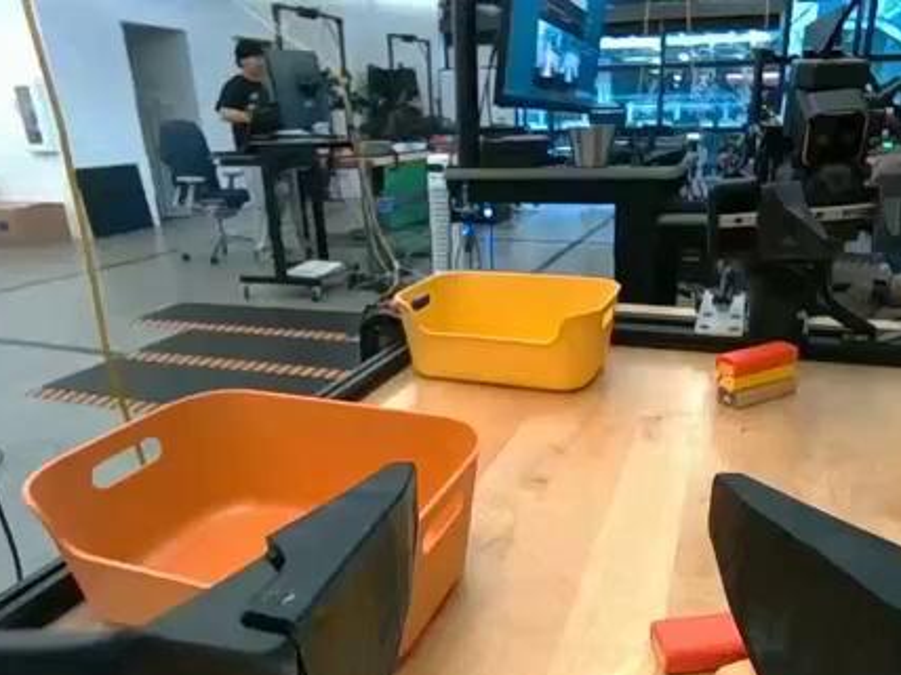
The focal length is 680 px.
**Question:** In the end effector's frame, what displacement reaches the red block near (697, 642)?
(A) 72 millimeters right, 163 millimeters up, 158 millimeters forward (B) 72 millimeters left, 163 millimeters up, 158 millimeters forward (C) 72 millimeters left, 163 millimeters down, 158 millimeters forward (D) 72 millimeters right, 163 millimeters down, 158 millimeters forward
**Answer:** (D) 72 millimeters right, 163 millimeters down, 158 millimeters forward

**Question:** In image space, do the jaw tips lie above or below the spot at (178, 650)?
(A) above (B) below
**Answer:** (A) above

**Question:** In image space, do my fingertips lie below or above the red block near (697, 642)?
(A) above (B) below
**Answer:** (A) above

